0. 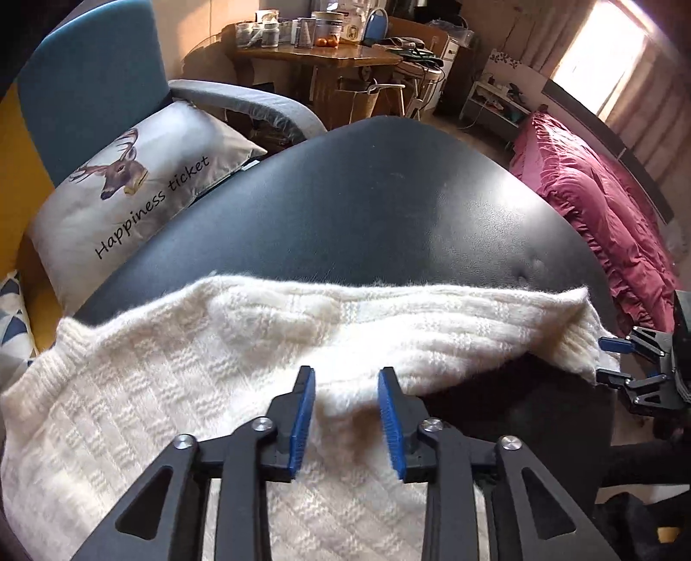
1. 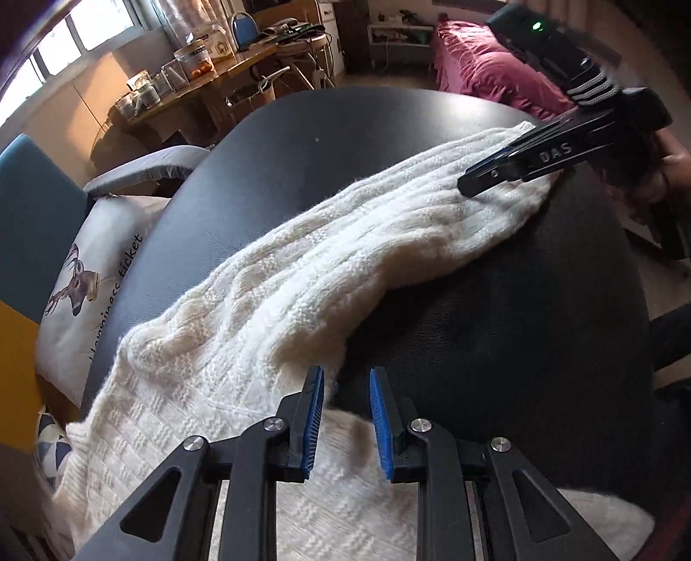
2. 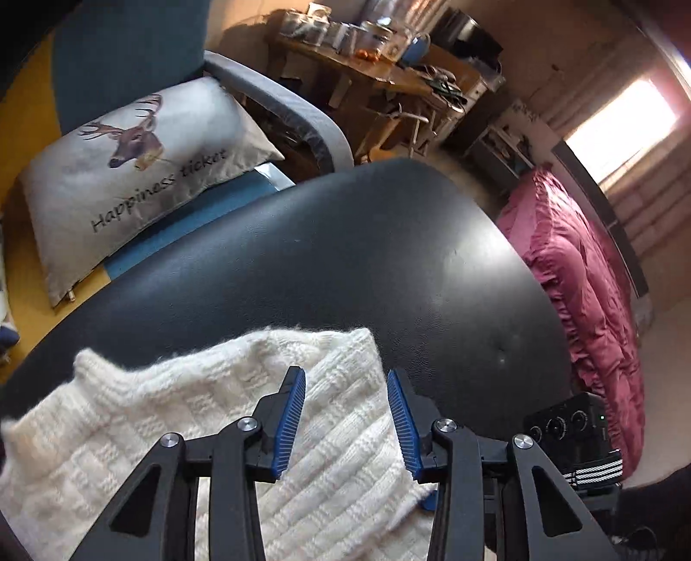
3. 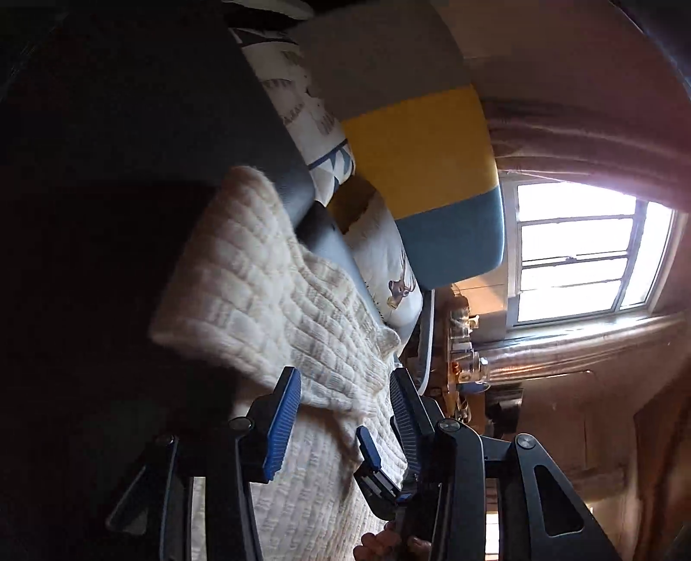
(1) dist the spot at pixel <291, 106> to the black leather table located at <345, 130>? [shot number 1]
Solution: Roughly 0.147m
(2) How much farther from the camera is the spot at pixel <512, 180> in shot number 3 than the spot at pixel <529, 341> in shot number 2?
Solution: 0.618m
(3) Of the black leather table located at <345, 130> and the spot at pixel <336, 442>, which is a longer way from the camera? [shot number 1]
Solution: The black leather table located at <345, 130>
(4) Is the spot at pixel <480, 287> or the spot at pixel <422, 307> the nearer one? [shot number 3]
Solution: The spot at pixel <422, 307>
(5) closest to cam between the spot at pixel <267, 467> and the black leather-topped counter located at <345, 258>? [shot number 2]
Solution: The spot at pixel <267, 467>
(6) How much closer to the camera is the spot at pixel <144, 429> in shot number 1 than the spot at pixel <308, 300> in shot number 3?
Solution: 0.096m
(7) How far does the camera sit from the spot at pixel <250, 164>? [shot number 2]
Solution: Roughly 0.471m
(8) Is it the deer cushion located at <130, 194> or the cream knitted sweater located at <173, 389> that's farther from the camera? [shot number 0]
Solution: The deer cushion
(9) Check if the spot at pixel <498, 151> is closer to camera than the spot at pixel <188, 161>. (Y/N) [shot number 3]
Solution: N
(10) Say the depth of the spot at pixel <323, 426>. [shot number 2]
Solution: Roughly 0.166m
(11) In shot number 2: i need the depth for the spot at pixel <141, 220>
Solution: Roughly 0.340m
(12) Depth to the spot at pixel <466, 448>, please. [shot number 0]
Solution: Roughly 0.066m
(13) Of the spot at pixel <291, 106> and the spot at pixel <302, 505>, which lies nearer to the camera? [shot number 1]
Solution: The spot at pixel <302, 505>
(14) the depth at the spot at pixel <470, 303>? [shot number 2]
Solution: Roughly 0.318m
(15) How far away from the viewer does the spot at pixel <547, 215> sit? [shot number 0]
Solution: Roughly 0.344m
